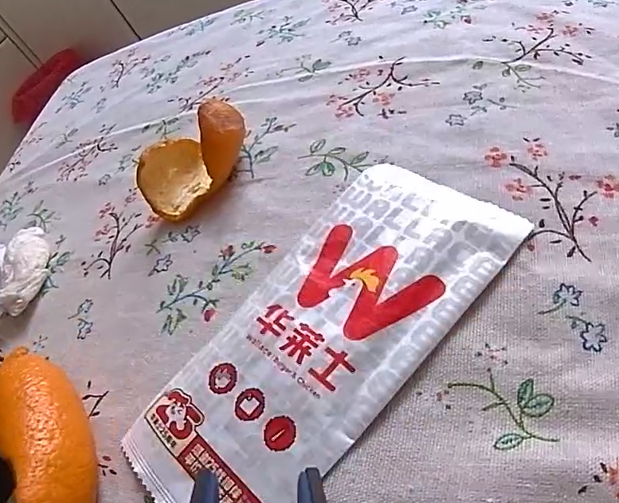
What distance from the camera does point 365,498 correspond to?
0.390 feet

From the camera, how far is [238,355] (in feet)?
0.540

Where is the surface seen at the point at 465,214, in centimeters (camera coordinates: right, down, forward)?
(5.5, -1.5, 16.9)

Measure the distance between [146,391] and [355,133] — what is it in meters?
0.142

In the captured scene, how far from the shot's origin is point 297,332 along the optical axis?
0.533ft

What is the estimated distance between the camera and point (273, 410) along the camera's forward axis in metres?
0.146

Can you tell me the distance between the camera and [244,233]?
0.203 metres

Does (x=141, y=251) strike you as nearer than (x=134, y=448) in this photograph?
No

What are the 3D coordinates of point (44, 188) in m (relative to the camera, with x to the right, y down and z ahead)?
(-0.184, -0.053, 0.312)

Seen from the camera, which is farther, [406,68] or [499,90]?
[406,68]

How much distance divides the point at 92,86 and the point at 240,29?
0.146 metres

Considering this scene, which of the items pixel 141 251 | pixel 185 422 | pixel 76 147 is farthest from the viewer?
pixel 76 147

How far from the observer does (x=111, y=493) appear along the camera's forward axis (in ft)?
0.476

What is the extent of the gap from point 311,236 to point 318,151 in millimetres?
51

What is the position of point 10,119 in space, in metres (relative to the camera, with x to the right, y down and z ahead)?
(-0.882, -0.455, 1.272)

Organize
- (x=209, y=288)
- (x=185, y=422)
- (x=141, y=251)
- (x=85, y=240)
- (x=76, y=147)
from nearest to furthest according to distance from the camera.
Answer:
(x=185, y=422) → (x=209, y=288) → (x=141, y=251) → (x=85, y=240) → (x=76, y=147)

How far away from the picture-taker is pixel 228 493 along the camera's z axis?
0.132 metres

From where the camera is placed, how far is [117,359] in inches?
7.26

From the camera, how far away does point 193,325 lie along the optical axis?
181mm

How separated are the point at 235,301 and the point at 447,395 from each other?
8.6cm

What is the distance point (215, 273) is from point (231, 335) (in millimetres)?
33

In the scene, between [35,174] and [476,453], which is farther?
[35,174]

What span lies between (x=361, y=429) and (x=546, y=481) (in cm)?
5.5
